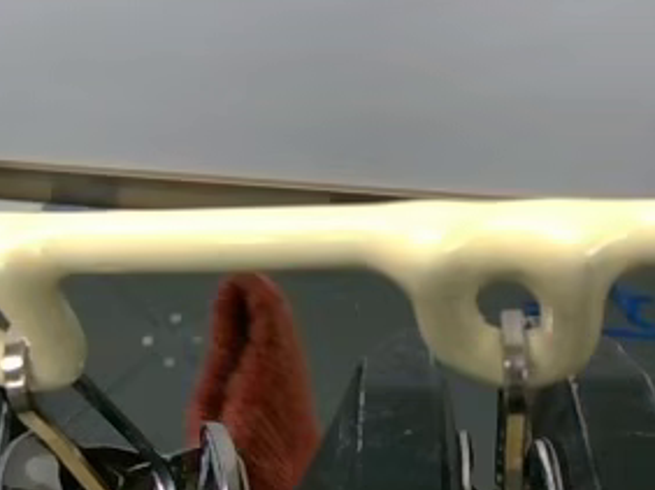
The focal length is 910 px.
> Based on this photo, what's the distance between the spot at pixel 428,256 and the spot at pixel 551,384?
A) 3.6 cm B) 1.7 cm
B
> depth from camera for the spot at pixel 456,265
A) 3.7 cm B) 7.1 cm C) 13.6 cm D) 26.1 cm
B
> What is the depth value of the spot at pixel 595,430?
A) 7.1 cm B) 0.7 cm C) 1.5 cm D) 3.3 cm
A
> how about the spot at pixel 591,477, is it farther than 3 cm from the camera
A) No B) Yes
B
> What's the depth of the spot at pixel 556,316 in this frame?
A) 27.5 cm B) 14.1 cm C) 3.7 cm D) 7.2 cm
D
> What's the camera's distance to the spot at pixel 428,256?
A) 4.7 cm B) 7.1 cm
B
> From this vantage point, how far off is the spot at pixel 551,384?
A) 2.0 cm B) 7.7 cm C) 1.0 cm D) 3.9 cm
B
